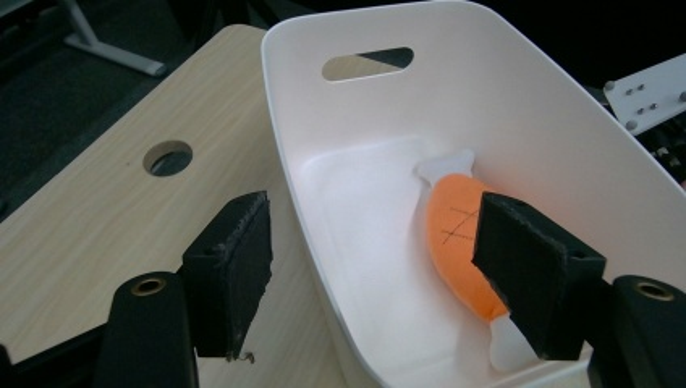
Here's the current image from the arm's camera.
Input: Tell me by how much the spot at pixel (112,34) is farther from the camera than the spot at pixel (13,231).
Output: 1.311 m
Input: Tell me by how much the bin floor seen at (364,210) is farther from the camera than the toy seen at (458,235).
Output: 0.057 m
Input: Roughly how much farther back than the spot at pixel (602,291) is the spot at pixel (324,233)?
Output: 0.247 m
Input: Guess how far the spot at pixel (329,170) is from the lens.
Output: 0.353 m
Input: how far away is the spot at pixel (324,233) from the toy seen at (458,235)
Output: 0.115 m
